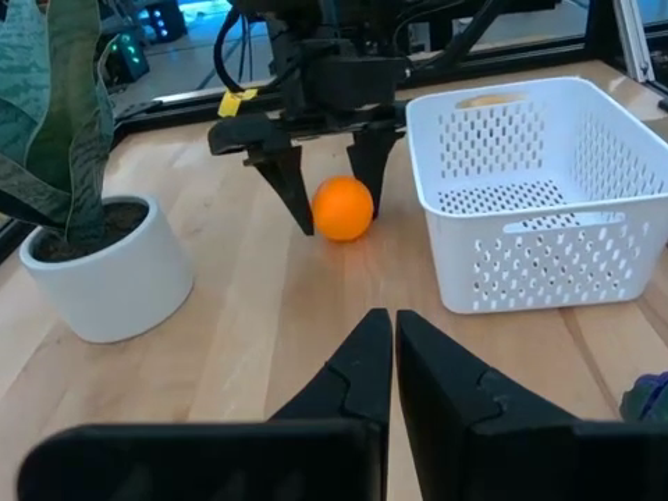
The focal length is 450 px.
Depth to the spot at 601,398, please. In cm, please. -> Roughly 23.0 cm.
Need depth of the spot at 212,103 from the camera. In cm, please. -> 71.7 cm or so.
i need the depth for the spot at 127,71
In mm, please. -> The depth is 4043 mm.
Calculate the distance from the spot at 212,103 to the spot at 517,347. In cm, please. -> 61.4 cm
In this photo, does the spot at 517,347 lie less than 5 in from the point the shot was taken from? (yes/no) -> no
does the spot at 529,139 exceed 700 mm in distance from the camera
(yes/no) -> no
